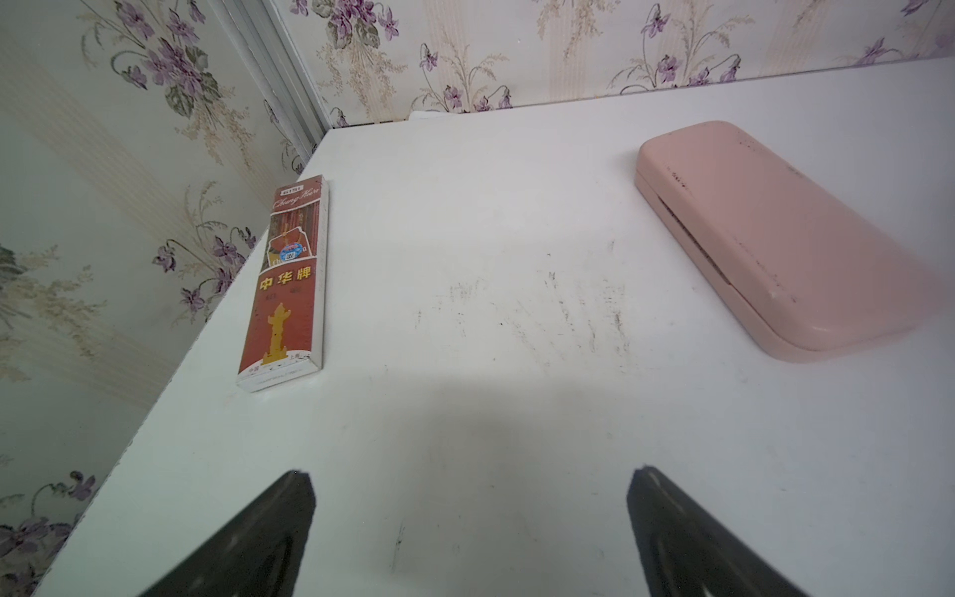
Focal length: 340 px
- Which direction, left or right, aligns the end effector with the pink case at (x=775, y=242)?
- Right for the pink case at (x=775, y=242).
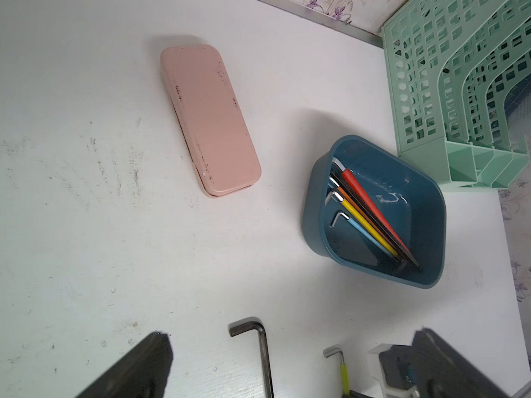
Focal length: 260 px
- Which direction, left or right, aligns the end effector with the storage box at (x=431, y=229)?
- Right for the storage box at (x=431, y=229).
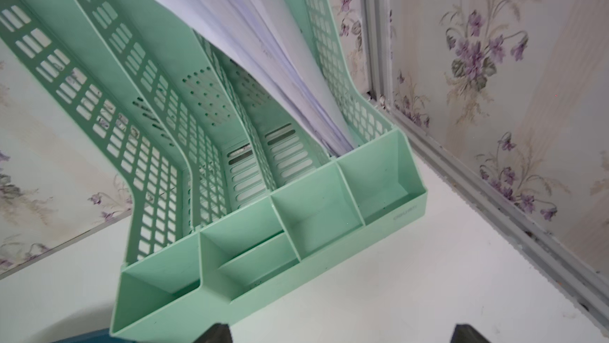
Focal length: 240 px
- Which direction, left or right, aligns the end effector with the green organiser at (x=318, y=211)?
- Left for the green organiser at (x=318, y=211).
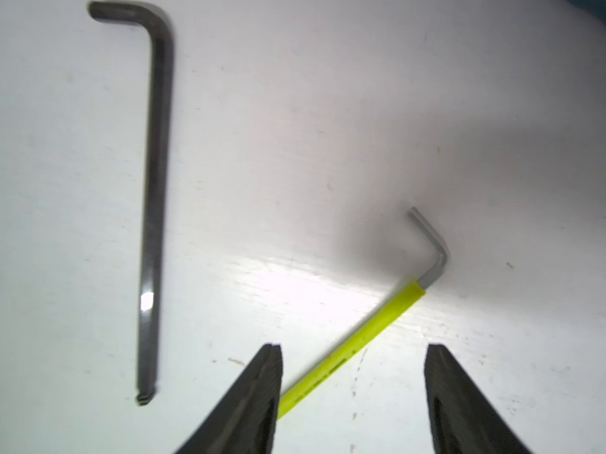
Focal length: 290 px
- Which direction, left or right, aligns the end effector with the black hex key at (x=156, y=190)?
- Left for the black hex key at (x=156, y=190).
